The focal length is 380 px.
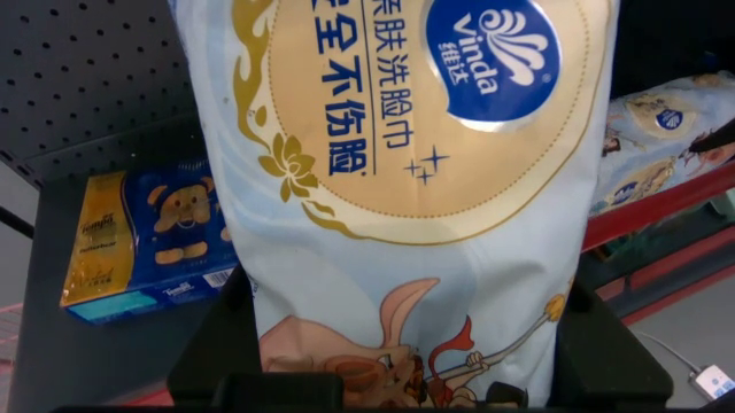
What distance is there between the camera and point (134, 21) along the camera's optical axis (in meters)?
0.385

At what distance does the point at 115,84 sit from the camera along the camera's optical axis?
1.386 feet

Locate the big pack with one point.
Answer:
[402,171]

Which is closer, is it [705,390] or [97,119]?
[97,119]

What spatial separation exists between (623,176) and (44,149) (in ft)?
2.012

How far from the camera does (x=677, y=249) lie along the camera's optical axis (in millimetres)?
848

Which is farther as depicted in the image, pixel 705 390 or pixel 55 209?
pixel 705 390

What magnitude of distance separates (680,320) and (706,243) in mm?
525

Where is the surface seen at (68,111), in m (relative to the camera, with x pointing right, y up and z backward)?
(-0.331, 0.113, -0.425)

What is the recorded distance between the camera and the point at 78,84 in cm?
40.9

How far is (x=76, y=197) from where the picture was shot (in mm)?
460

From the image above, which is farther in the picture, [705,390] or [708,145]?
[705,390]

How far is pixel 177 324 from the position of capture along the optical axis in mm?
351

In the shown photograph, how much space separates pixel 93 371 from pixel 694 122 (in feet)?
1.879

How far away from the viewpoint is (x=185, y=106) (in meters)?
0.467

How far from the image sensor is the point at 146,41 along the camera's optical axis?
40.3 centimetres

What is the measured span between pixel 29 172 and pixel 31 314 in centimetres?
19.1

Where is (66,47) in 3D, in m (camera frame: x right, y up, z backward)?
(-0.298, 0.166, -0.381)
